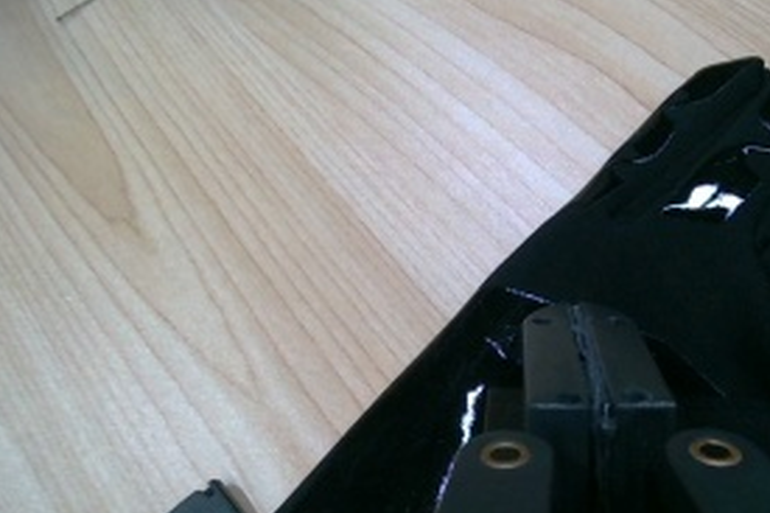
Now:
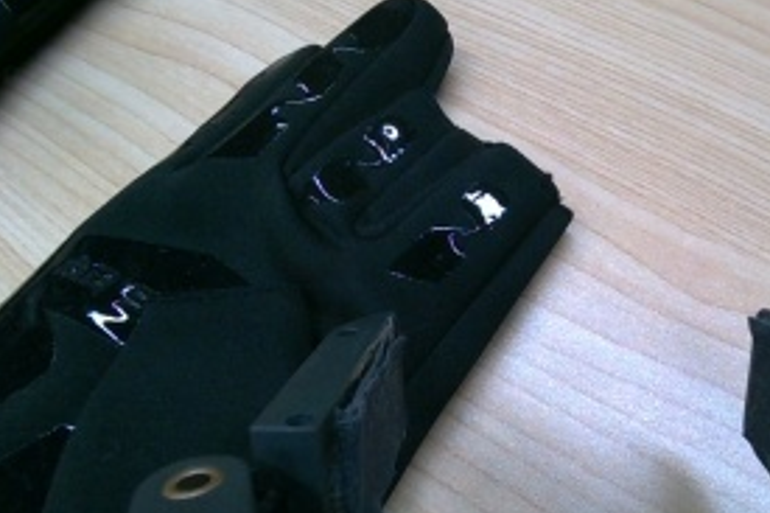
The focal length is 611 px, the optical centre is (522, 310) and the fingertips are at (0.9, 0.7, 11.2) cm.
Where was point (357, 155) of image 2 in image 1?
out of view
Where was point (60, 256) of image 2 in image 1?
[475, 309]
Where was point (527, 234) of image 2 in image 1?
out of view
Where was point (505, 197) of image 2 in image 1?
out of view
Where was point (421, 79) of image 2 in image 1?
out of view
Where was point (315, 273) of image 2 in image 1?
out of view
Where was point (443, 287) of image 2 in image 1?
out of view
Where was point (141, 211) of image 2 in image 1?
[573, 269]
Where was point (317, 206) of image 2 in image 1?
out of view
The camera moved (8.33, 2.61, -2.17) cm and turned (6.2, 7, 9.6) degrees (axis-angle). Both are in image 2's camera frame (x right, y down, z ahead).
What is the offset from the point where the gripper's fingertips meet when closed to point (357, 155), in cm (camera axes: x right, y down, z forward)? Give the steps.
In image 1: out of view, so can't triangulate
Estimated depth ≈ 14.5 cm
Right of the camera = (x - centre x) * depth / focal length = (357 - 522) * 14.5 / 611 = -3.9 cm
Down from the camera = (y - centre y) * depth / focal length = (155 - 310) * 14.5 / 611 = -3.7 cm
From the fingertips = (right, down, depth) - fingertips = (-3.9, -3.7, 14.5) - (0.9, 0.7, 11.2) = (-4.8, -4.4, 3.3) cm
Between the fingers? no
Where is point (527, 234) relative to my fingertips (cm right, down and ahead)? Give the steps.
In image 1: out of view, so can't triangulate
Estimated depth ≈ 14.2 cm
Right of the camera = (x - centre x) * depth / focal length = (527 - 522) * 14.2 / 611 = 0.1 cm
Down from the camera = (y - centre y) * depth / focal length = (234 - 310) * 14.2 / 611 = -1.8 cm
From the fingertips = (right, down, depth) - fingertips = (0.1, -1.8, 14.2) - (0.9, 0.7, 11.2) = (-0.8, -2.5, 3.0) cm
Between the fingers? no
